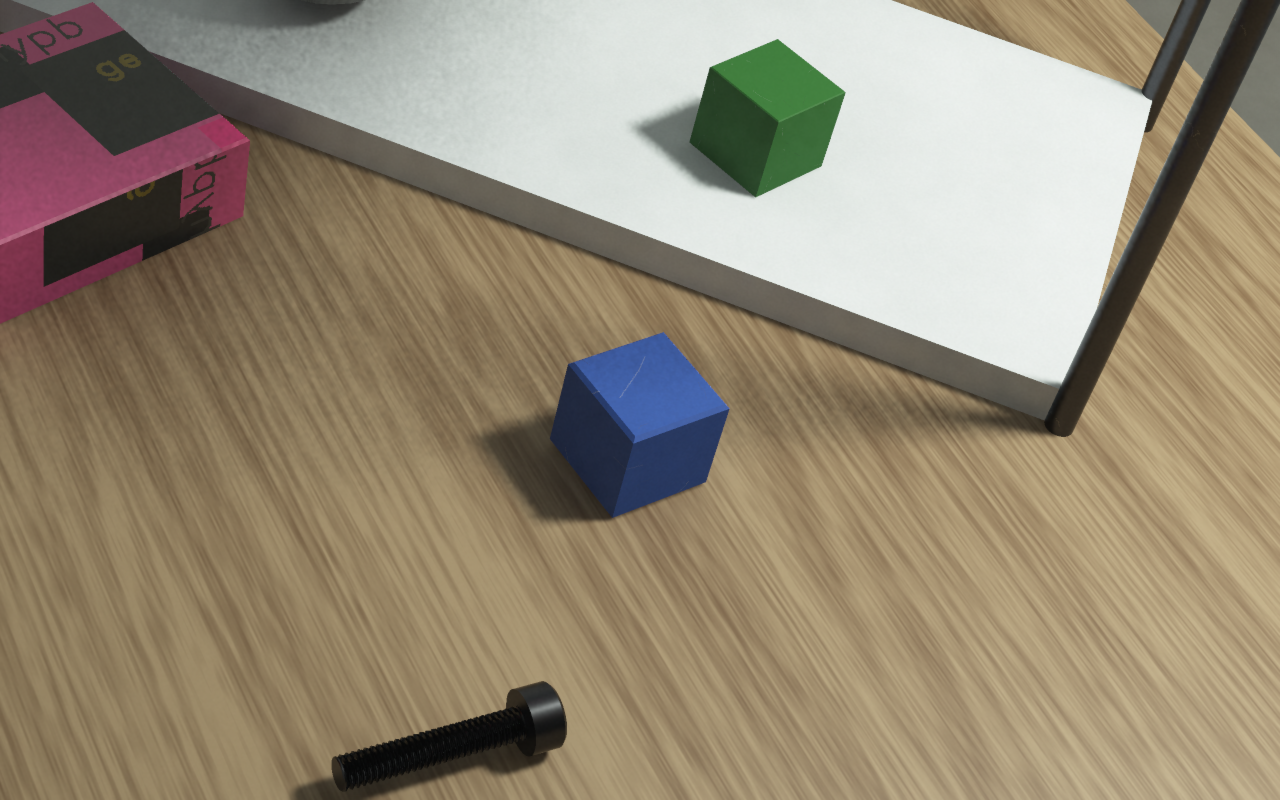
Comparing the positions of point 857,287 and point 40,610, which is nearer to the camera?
point 40,610

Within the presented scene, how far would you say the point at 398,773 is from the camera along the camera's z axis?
470mm

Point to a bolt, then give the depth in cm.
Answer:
(516,723), 48.1 cm

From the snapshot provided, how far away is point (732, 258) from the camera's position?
1.976 feet

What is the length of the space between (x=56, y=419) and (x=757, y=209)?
0.667ft

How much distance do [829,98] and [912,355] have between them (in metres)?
0.08

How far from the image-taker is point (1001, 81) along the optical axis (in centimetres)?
68.7

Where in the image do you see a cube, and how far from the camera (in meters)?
(638,423), 0.527 meters

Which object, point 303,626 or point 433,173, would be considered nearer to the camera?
point 303,626

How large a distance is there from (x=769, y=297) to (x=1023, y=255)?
79 millimetres

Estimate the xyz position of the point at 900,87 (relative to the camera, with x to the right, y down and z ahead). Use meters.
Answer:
(0.080, -0.096, 0.674)

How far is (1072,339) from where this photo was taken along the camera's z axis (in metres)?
0.61

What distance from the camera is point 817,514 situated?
1.831 feet

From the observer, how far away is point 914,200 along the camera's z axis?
0.64 meters

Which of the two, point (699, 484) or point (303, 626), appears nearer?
point (303, 626)

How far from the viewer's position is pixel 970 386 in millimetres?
600

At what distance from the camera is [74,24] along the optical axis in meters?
0.59

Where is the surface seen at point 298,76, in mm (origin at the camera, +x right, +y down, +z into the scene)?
(-96, -91, 621)

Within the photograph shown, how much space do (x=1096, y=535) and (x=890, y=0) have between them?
0.21 m
